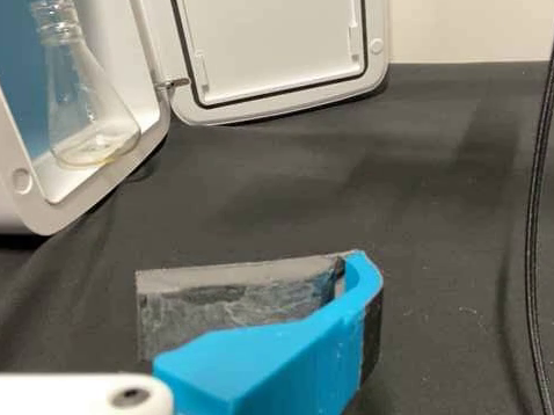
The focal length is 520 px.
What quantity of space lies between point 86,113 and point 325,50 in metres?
0.282

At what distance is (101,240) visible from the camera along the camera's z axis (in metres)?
0.412

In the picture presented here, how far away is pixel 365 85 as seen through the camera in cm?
63.0

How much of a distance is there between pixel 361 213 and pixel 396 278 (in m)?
0.085

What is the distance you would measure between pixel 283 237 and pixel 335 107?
0.939 ft

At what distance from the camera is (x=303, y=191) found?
43.9 cm

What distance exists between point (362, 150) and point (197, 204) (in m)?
0.168

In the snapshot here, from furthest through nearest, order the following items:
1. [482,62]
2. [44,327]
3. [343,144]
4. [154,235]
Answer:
[482,62] → [343,144] → [154,235] → [44,327]

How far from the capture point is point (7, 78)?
48.6cm

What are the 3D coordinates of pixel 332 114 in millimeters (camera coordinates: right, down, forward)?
(64, -109, 603)

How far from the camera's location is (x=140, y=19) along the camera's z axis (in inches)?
21.61

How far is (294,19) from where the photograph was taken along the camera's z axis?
1.922ft

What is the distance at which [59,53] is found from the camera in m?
0.452

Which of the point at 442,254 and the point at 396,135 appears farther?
the point at 396,135

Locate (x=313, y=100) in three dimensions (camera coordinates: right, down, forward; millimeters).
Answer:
(44, -128, 621)

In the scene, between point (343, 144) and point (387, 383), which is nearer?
point (387, 383)

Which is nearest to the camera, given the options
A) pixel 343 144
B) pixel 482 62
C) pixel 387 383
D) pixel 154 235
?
pixel 387 383

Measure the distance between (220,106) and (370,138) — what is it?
0.184m

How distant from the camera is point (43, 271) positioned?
37.8 cm

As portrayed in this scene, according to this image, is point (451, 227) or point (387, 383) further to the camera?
point (451, 227)

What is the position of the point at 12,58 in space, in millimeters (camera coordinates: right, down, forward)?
(-243, -137, 491)

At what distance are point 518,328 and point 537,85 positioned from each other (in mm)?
408

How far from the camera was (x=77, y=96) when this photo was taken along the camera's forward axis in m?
0.470
